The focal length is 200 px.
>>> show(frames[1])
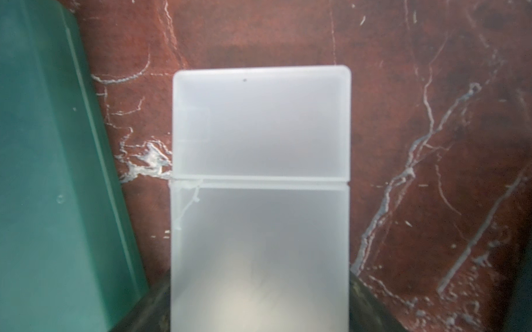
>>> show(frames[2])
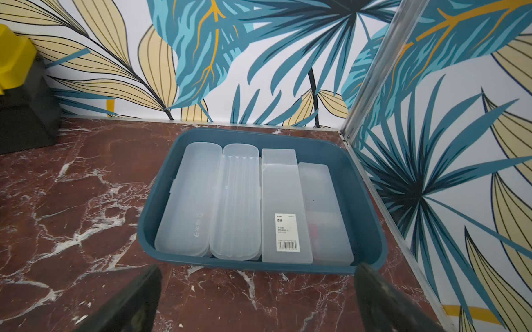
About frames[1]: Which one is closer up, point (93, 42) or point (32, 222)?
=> I'd say point (32, 222).
